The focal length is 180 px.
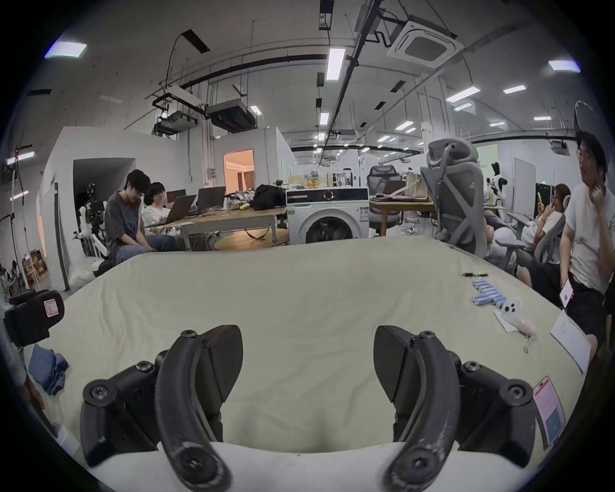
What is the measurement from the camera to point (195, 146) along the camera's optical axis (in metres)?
4.649

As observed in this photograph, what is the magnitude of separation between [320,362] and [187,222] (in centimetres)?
112.7

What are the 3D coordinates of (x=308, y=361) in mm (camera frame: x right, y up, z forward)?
(2, -201, 278)

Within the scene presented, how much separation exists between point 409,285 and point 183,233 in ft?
5.056

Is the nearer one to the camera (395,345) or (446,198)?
(395,345)

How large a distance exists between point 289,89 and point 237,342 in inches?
324.75

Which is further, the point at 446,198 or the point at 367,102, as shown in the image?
the point at 367,102

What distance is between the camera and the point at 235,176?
5930 mm

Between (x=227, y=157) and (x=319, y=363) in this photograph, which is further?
(x=227, y=157)

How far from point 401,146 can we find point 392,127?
3.271 feet

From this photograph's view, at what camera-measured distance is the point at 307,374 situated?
0.822ft

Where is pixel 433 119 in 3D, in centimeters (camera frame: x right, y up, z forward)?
(426.3, 425.7, 416.5)

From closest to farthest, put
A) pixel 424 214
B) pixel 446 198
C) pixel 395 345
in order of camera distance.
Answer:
1. pixel 395 345
2. pixel 446 198
3. pixel 424 214

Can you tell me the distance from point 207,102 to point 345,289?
6813 mm

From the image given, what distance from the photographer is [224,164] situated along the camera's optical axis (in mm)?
5546

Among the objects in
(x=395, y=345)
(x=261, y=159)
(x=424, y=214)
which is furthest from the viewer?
(x=261, y=159)

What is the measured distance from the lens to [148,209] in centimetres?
144.8

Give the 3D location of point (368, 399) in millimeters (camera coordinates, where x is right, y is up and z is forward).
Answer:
(89, -223, 194)

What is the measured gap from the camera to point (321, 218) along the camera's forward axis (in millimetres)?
1253

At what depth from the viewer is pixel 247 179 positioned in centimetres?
604.2

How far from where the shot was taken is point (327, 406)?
0.630ft

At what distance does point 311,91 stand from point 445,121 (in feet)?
17.230

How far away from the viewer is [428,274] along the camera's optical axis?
0.519 m
